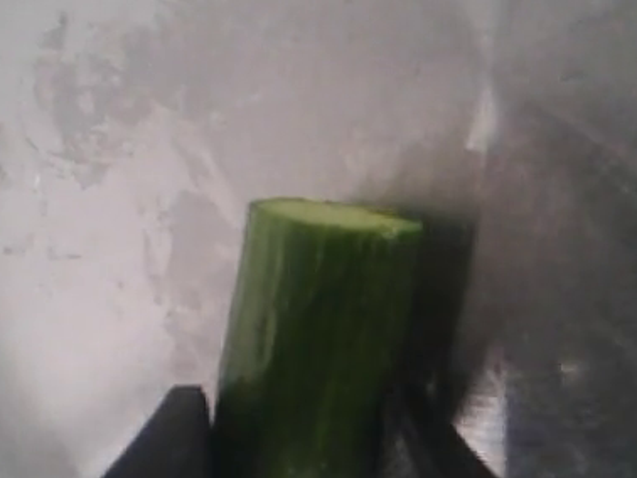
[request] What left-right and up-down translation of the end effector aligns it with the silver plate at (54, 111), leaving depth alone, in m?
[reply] About 0.044 m left and 0.038 m up.
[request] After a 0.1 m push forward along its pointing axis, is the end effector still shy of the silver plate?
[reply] no
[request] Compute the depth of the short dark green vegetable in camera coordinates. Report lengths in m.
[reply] Depth: 0.107 m.
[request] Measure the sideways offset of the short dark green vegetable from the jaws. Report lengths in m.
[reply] 0.002 m right or so.
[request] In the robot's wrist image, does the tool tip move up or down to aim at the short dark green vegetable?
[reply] I'd say up.
